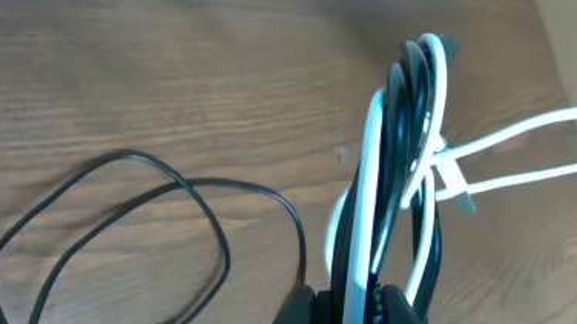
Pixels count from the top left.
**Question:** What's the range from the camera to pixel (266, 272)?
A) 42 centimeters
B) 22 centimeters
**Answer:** A

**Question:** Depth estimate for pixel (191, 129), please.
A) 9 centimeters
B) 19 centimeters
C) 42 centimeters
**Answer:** C

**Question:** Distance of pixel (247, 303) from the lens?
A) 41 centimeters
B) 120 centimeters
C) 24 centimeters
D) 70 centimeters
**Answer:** A

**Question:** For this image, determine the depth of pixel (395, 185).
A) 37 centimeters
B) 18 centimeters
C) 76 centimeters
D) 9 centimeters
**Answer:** D

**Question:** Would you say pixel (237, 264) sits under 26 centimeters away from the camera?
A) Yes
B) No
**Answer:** B

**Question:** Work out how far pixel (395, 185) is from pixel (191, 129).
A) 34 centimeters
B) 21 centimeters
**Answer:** A

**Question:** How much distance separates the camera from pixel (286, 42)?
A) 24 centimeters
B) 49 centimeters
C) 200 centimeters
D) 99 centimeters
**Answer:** B

